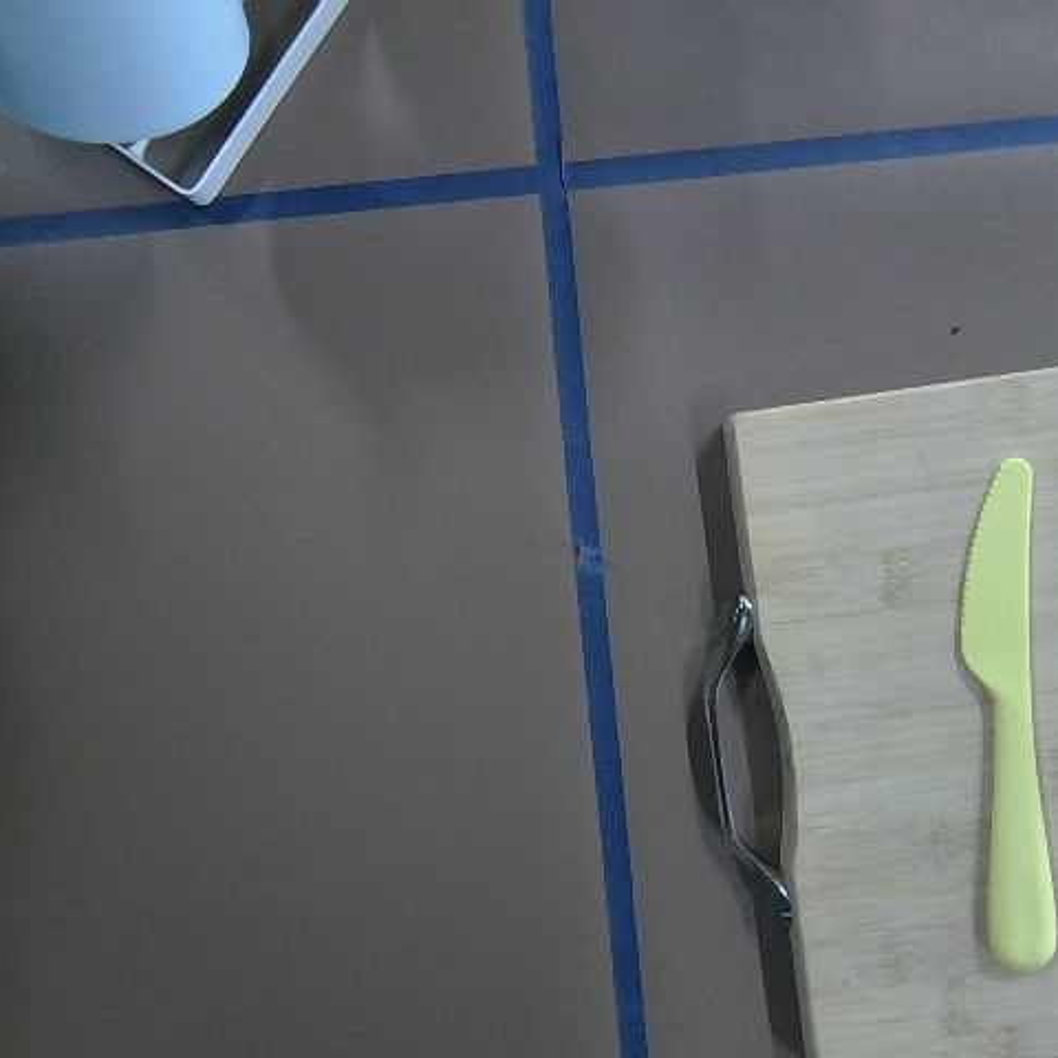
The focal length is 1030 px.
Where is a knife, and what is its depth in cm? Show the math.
Location: (1012, 704)
Opposite edges: (990, 480), (1018, 971)
Apparent span = √((1018 - 990)² + (971 - 480)²) = 492 px
Physical span ≈ 17.1 cm
Depth = focal length · physical span / apparent span = 1030 · 17.1 / 492 = 35.8 cm
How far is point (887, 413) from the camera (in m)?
0.35
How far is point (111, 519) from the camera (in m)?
0.36
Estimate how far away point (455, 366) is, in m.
0.36
